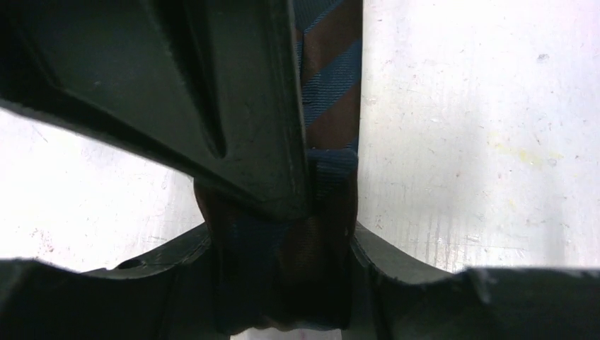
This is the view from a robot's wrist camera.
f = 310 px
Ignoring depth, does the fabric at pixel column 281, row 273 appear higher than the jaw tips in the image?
No.

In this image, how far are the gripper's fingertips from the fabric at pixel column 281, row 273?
4.6 cm in a straight line.

